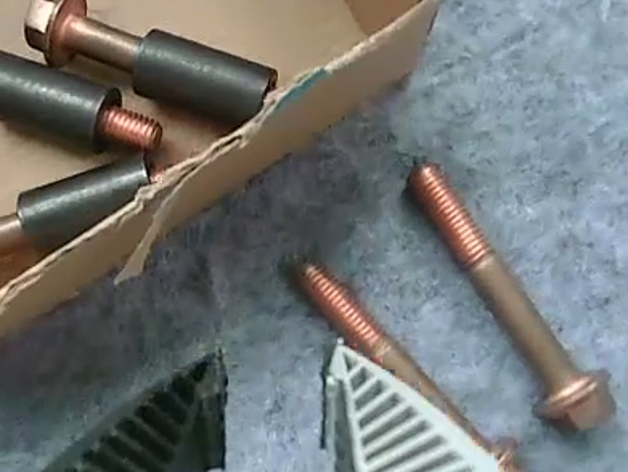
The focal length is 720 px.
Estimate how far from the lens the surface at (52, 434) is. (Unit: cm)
~18.9 cm

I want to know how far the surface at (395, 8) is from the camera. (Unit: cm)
~17.8 cm

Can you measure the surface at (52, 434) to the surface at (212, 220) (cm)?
~7.2 cm

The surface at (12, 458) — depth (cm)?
~18.8 cm

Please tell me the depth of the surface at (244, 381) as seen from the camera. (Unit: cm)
~19.1 cm

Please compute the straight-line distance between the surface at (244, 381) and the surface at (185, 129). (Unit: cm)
~7.1 cm

